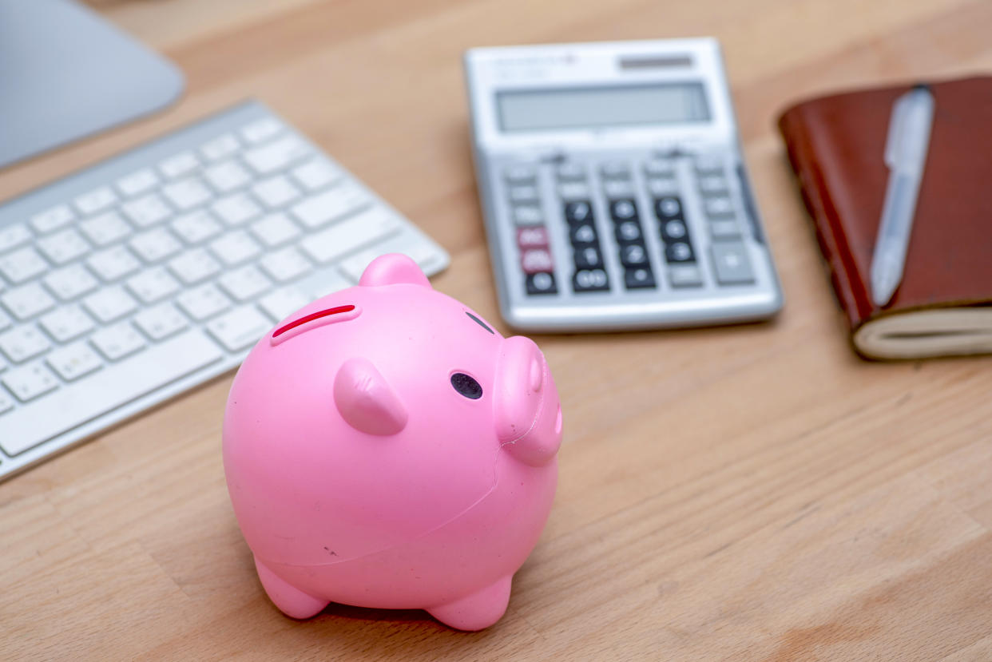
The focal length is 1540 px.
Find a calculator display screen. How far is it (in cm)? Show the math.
Location: (601, 107)
Endpoints: (500, 111), (704, 101)
Size in pixels = √((704 − 500)² + (111 − 101)²) = 204 px
Actual size ≈ 9.4 cm
Distance from the camera = focal length × actual size / size in pixels = 1540 × 9.4 / 204 = 71.0 cm
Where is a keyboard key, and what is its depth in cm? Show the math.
Location: (349, 235)
Endpoints: (303, 251), (396, 217)
Size in pixels = √((396 − 303)² + (251 − 217)²) = 99 px
Actual size ≈ 4.2 cm
Distance from the camera = focal length × actual size / size in pixels = 1540 × 4.2 / 99 = 65.3 cm
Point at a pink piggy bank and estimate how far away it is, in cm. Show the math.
Location: (393, 452)
Endpoints: (366, 270), (438, 618)
Size in pixels = √((438 − 366)² + (618 − 270)²) = 355 px
Actual size ≈ 11.8 cm
Distance from the camera = focal length × actual size / size in pixels = 1540 × 11.8 / 355 = 51.2 cm
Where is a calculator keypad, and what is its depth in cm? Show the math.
Location: (628, 225)
Endpoints: (513, 217), (741, 233)
Size in pixels = √((741 − 513)² + (233 − 217)²) = 229 px
Actual size ≈ 9.8 cm
Distance from the camera = focal length × actual size / size in pixels = 1540 × 9.8 / 229 = 65.9 cm
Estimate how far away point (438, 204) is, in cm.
69.9
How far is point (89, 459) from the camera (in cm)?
59.2
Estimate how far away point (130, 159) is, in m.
0.701
